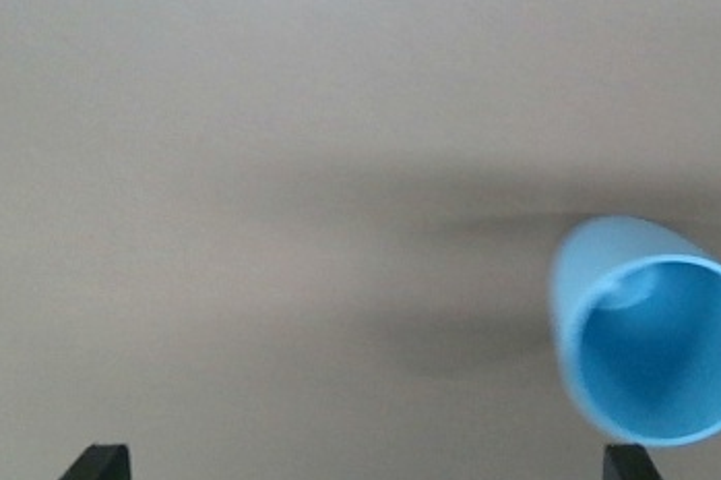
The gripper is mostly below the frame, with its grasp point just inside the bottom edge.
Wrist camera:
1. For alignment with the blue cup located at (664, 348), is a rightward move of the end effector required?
yes
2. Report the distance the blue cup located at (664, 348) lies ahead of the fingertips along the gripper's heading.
about 7.7in
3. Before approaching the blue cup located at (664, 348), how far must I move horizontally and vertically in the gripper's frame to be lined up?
right by 4.8in, then down by 1.6in
